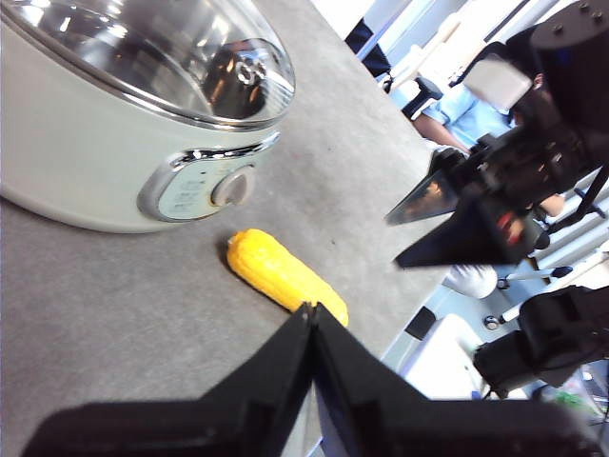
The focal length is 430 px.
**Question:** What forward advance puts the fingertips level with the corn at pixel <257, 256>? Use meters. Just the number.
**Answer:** 0.235

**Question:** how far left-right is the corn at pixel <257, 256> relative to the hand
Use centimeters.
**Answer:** left 4.8

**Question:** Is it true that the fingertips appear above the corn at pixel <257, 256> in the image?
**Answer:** no

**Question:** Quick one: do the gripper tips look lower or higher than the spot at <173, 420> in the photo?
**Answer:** higher

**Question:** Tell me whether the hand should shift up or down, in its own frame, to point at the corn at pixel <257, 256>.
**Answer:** down

